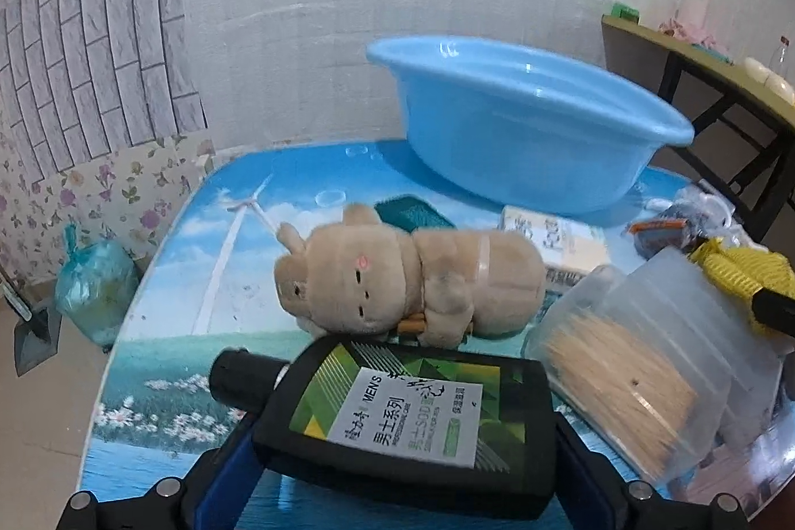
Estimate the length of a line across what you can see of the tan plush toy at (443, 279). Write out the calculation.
Real span: about 10.8 cm
Endpoints: (276, 263), (544, 289)
Span in pixels = sqrt((544 - 276)^2 + (289 - 263)^2) = 269 px
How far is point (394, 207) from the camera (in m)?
0.211
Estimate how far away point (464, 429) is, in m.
0.094
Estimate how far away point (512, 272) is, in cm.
13.2
